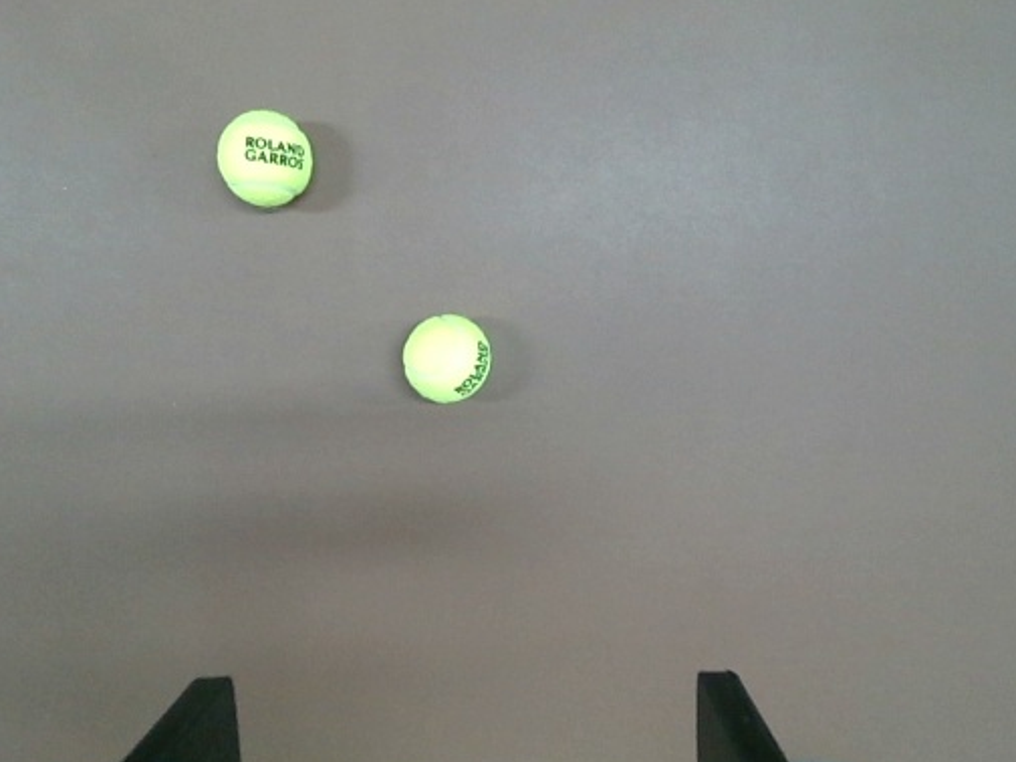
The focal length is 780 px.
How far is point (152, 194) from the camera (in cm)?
62.1
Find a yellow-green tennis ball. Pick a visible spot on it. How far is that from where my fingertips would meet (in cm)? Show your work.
Where the fingertips would meet: at (467, 686), depth ≈ 16.4 cm
Yellow-green tennis ball: at (265, 152), depth ≈ 55.4 cm
Ahead = object depth − fingertip depth = 55.4 − 16.4 = 39.0 cm
Right of the fingertips ≈ -17.0 cm
Down from the fingertips ≈ -23.8 cm
Total distance = √(ahead² + right² + down²) = √(39.0² + (-17.0)² + (-23.8)²) = 48.7 cm
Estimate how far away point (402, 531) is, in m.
0.664
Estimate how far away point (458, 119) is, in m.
0.609
